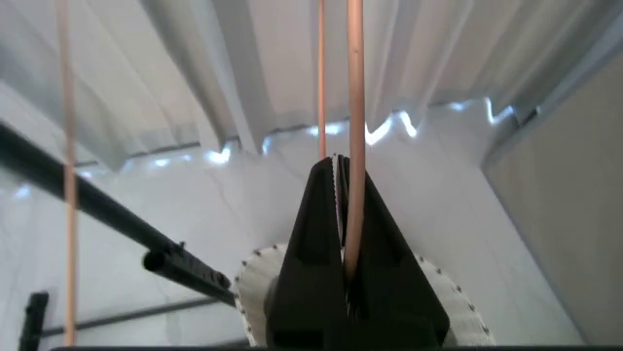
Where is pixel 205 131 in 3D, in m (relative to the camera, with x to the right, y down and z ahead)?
(-0.376, -0.168, 1.162)

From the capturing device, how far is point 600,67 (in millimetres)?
792

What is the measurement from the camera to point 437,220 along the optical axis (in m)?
1.12

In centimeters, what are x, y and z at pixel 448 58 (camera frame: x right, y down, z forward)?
(48.5, -40.8, 108.3)

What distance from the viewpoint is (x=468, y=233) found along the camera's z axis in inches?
43.09

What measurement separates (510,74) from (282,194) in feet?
3.30

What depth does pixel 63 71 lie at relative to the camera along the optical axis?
36.11 inches

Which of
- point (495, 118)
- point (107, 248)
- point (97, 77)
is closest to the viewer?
point (97, 77)

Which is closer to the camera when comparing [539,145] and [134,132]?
[539,145]

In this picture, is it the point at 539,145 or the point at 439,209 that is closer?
the point at 539,145

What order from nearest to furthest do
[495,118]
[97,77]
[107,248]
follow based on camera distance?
[97,77] → [107,248] → [495,118]

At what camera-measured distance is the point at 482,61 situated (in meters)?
1.16

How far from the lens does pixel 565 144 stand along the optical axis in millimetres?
905

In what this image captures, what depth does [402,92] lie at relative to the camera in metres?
1.19

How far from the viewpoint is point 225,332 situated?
0.97 metres

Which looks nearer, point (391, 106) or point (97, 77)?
point (97, 77)

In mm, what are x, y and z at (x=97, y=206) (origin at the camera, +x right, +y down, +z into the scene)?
(-170, 24, 253)

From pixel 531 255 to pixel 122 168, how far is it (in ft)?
5.05

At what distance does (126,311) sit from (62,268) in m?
0.29

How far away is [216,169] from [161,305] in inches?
20.31

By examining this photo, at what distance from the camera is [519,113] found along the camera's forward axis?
50.25 inches

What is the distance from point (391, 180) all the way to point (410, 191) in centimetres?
7.8

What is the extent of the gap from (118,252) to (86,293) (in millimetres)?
157
